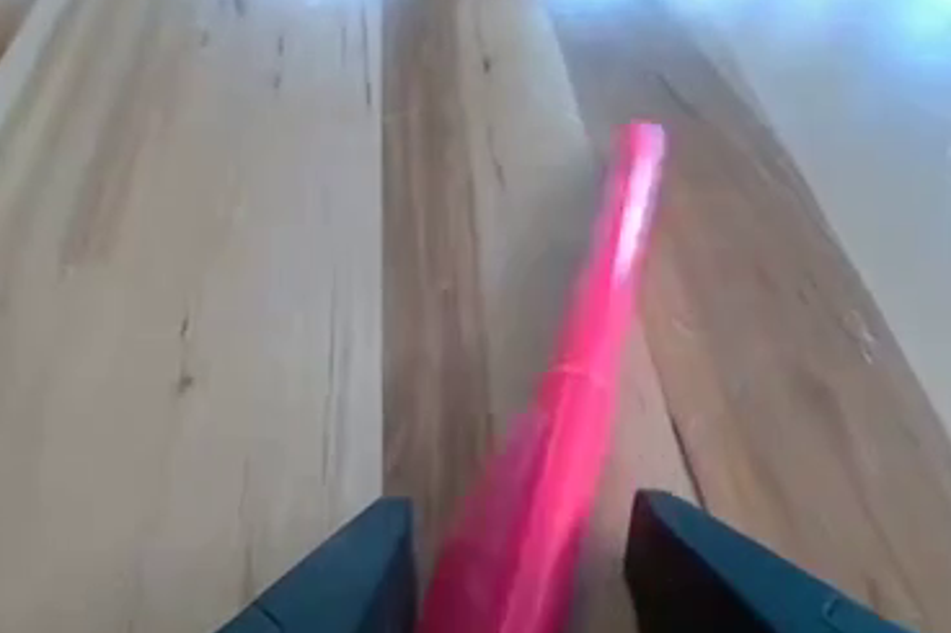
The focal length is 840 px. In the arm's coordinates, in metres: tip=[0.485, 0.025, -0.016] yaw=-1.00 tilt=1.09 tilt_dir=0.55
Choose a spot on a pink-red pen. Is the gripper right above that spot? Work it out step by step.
Pink-red pen: at (559, 445)
Spot straight below the gripper: (522, 531)
Gap right in the image: about 0.003 m
Gap up in the image: about 0.001 m
Image right, in the arm's axes = (cos(yaw), sin(yaw)) = (cos(-1.00), sin(-1.00)) = (0.540, -0.841)
Image up, in the arm's axes = (-sin(yaw), cos(yaw)) = (0.841, 0.540)
Move = gap right * image right + gap up * image up = 0.003 * (0.540, -0.841) + 0.001 * (0.841, 0.540) = (0.002, -0.002) m
Goal = tip + move = (0.485, 0.025) + (0.002, -0.002) = (0.487, 0.023) m
Length of the move = sqrt(0.002^2 + (-0.002)^2) = 0.003 m
Lined up (within 0.02 m)? 0.003 < 0.02, so yes
